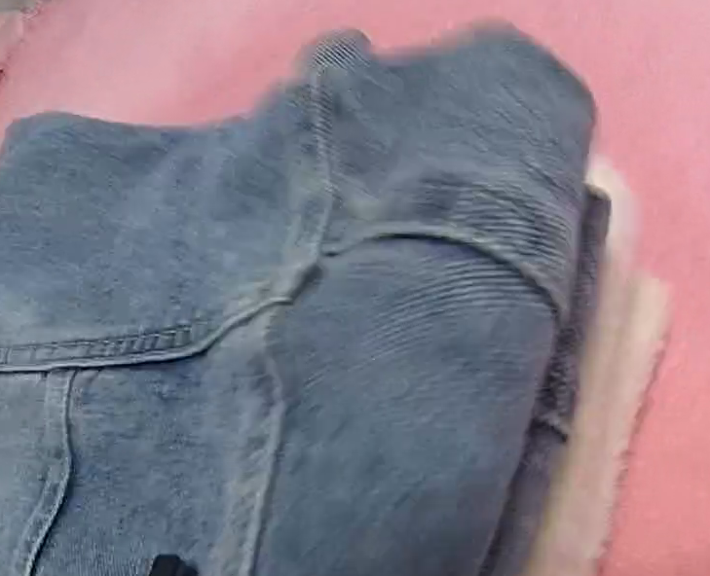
Input: How far is the spot at (241, 549) from me, looking through this camera? Use centimetres. A rough figure will do.
Output: 8
Input: Of the two, the white folded cloth at pixel (612, 431) and the spot at (251, 238), which is closest to the camera?
Output: spot at (251, 238)
Input: How far are the spot at (663, 519) and the white folded cloth at pixel (612, 431) from each other? Use centimetres. A rough figure will do.
Output: 3
Input: Give me the depth of the spot at (663, 519). Use centimetres. A rough figure will do.
Output: 13
